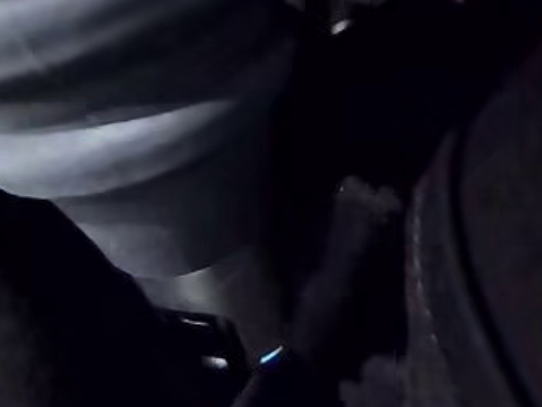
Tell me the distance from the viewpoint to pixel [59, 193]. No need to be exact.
It's 2 inches away.
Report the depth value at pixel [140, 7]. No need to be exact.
It's roughly 2 inches from the lens.
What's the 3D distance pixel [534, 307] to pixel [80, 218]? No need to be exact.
That's roughly 2 inches.
